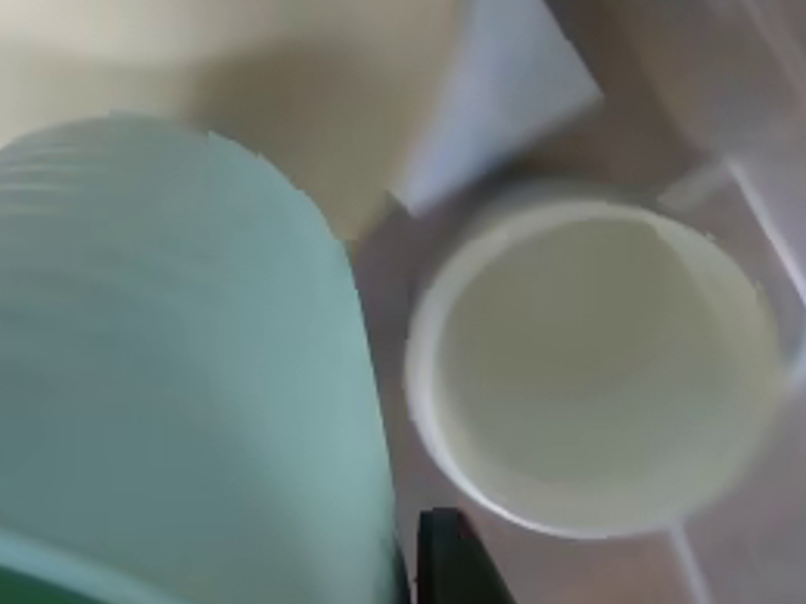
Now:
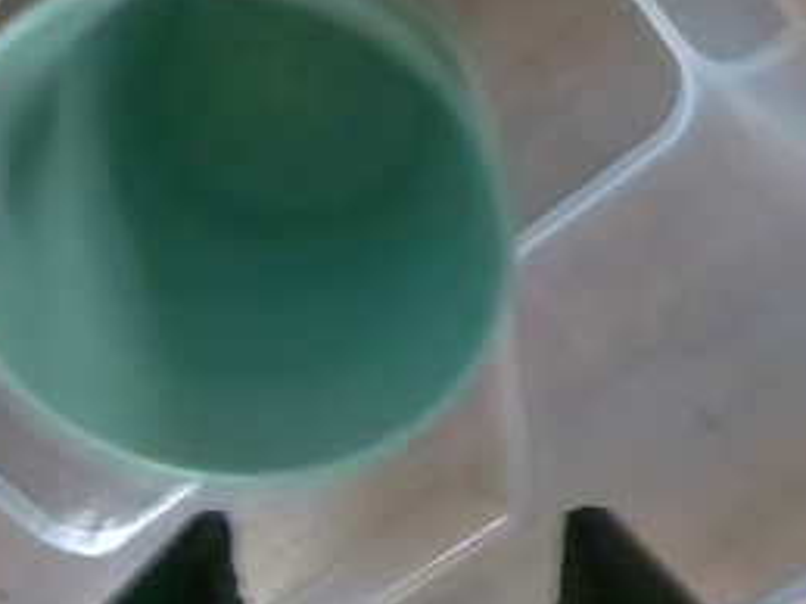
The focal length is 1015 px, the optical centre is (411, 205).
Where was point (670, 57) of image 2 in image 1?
out of view
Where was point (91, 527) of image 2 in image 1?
out of view
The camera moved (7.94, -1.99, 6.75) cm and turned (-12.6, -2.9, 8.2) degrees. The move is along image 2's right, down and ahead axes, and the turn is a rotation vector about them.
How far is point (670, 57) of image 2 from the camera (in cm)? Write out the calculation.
Same point in image 1: out of view, so can't triangulate
Depth by eye ≈ 25.3 cm
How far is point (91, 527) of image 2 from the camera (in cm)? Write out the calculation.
Same point in image 1: out of view, so can't triangulate
Depth by eye ≈ 32.0 cm
